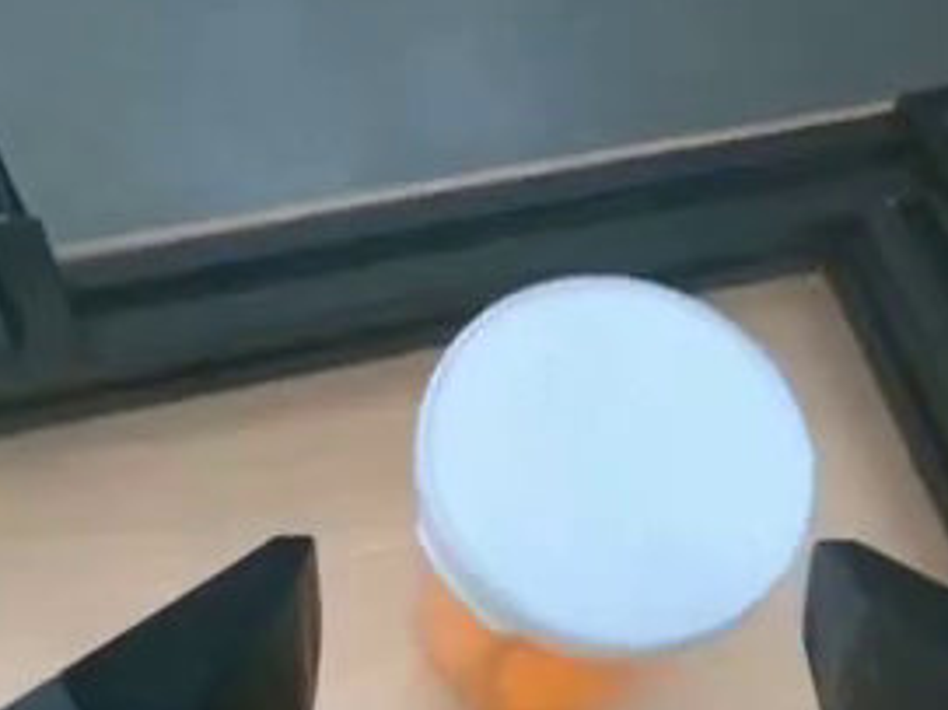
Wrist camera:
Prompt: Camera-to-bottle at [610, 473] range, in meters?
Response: 0.130 m

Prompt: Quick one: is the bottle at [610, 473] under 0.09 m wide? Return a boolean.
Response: True

